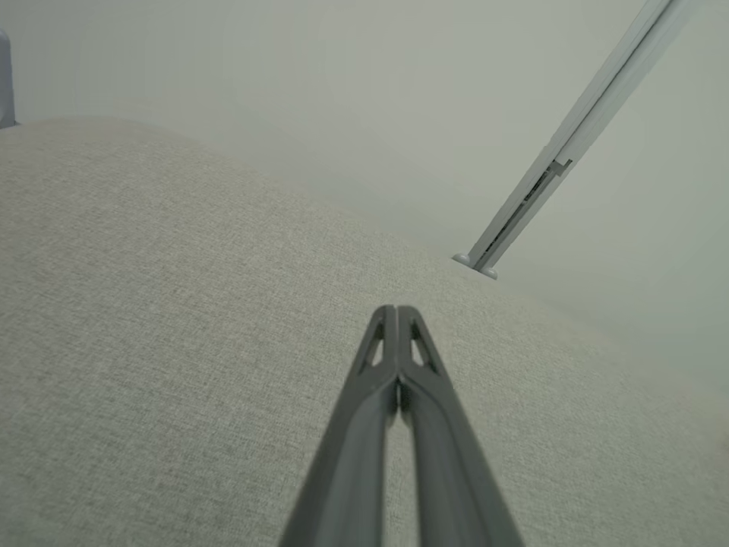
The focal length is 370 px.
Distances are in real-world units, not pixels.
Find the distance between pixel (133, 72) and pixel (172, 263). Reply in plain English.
Between pixel (133, 72) and pixel (172, 263), the distance is 26.8 inches.
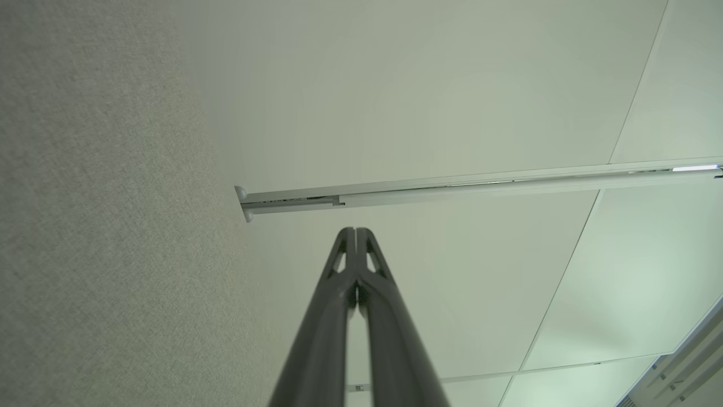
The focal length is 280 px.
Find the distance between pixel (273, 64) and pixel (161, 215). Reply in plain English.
Between pixel (273, 64) and pixel (161, 215), the distance is 20.4 inches.
